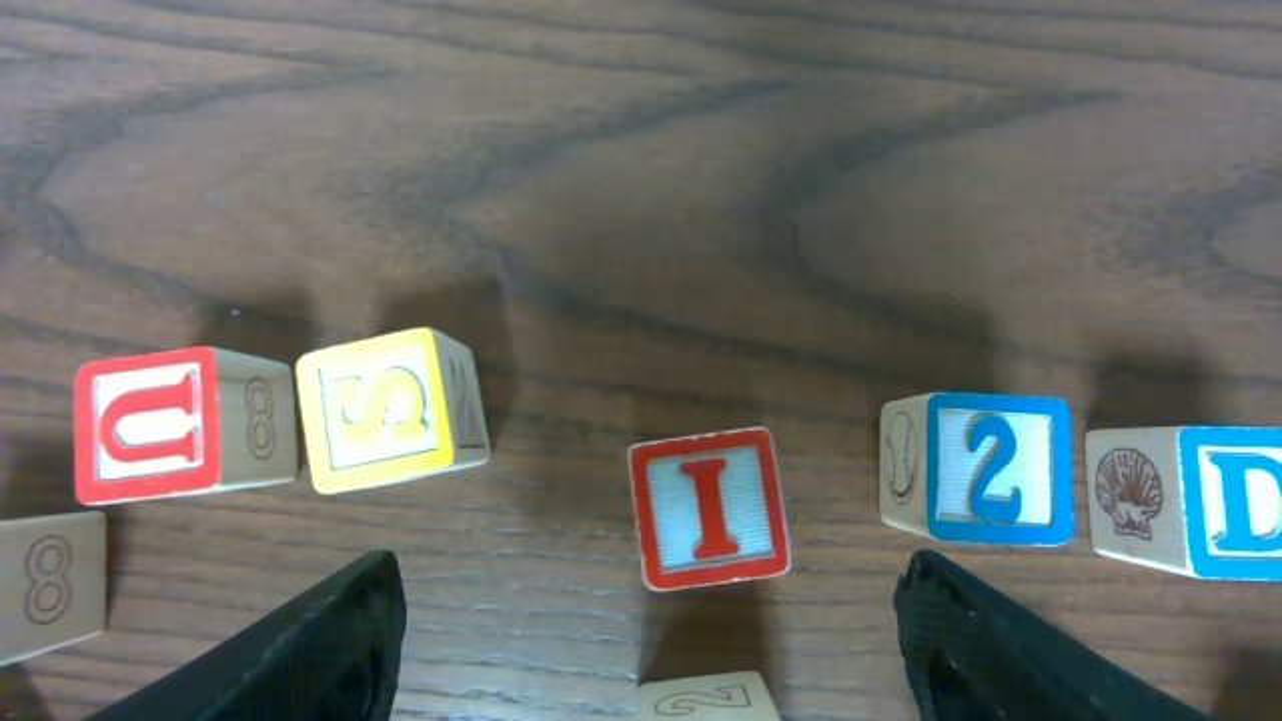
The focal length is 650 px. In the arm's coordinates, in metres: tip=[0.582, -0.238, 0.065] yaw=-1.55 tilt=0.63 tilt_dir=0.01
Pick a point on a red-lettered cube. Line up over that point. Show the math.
Red-lettered cube: pixel (706, 477)
Spot straight below the gripper: (638, 560)
Gap right in the image ≈ 0.013 m
Gap up in the image ≈ 0.016 m
Image right, in the arm's axes = (cos(yaw), sin(yaw)) = (cos(-1.55), sin(-1.55)) = (0.021, -1.000)
Image up, in the arm's axes = (-sin(yaw), cos(yaw)) = (1.000, 0.021)
Move = gap right · image right + gap up · image up = 0.013 · (0.021, -1.000) + 0.016 · (1.000, 0.021) = (0.016, -0.013) m
Goal = tip + move = (0.582, -0.238) + (0.016, -0.013) = (0.598, -0.251) m
Distance to move = √(0.016² + (-0.013)²) = 0.021 m
Lined up already (within 0.02 m)? 0.021 ≥ 0.02, so no
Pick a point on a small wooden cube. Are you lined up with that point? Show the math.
Small wooden cube: pixel (55, 543)
Spot straight below the gripper: (638, 560)
Gap right in the image ≈ -0.133 m
Gap up in the image ≈ -0.001 m
Image right, in the arm's axes = (cos(yaw), sin(yaw)) = (cos(-1.55), sin(-1.55)) = (0.021, -1.000)
Image up, in the arm's axes = (-sin(yaw), cos(yaw)) = (1.000, 0.021)
Move = gap right · image right + gap up · image up = -0.133 · (0.021, -1.000) + (-0.001) · (1.000, 0.021) = (-0.004, 0.133) m
Goal = tip + move = (0.582, -0.238) + (-0.004, 0.133) = (0.578, -0.105) m
Distance to move = √((-0.004)² + 0.133²) = 0.133 m
Lined up (within 0.02 m)? 0.133 ≥ 0.02, so no
